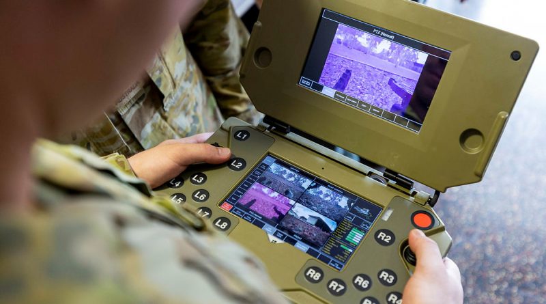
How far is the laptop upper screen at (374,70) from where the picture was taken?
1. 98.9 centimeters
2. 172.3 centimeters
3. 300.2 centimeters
1
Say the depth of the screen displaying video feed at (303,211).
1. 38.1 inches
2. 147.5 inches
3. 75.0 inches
1
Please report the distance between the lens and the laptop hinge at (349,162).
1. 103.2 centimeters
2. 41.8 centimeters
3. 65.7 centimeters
1
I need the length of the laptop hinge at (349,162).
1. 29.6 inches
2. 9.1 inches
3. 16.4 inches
2
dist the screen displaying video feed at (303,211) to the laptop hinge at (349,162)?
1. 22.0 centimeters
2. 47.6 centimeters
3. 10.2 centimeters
3
